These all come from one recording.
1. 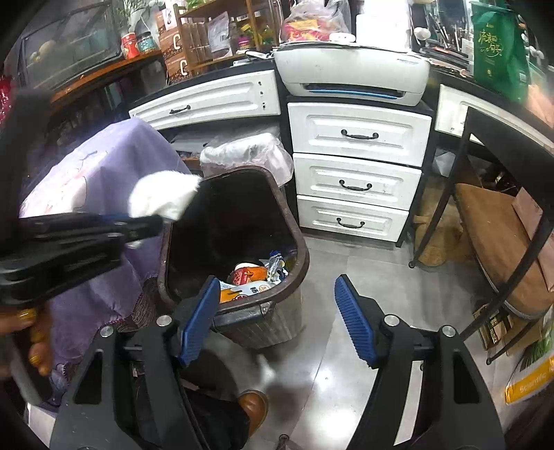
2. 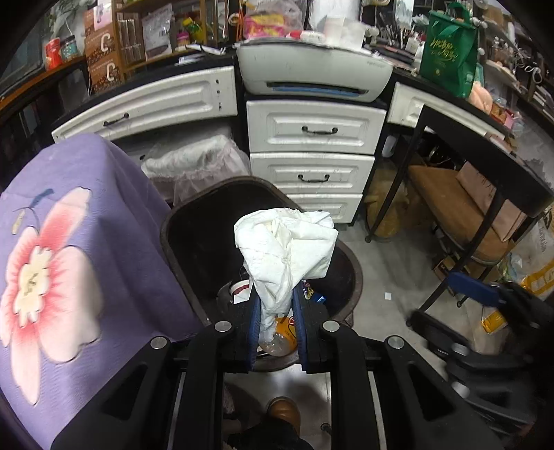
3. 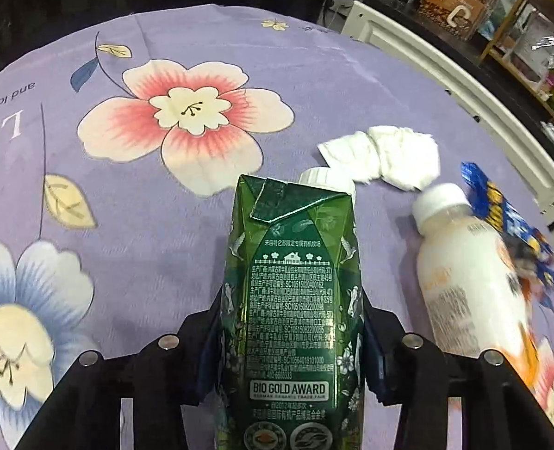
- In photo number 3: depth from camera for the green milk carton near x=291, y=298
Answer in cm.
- 8.6 cm
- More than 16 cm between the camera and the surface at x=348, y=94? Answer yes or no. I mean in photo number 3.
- yes
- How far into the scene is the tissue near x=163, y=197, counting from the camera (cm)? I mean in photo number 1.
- 15.5 cm
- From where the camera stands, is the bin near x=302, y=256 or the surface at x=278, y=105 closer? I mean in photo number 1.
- the bin near x=302, y=256
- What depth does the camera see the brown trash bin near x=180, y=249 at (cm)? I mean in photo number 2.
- 33.9 cm
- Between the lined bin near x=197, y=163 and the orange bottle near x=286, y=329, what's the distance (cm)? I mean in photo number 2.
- 54.1 cm
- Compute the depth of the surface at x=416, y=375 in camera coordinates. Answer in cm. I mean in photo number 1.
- 46.7 cm
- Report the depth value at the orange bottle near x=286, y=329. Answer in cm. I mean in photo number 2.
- 26.8 cm
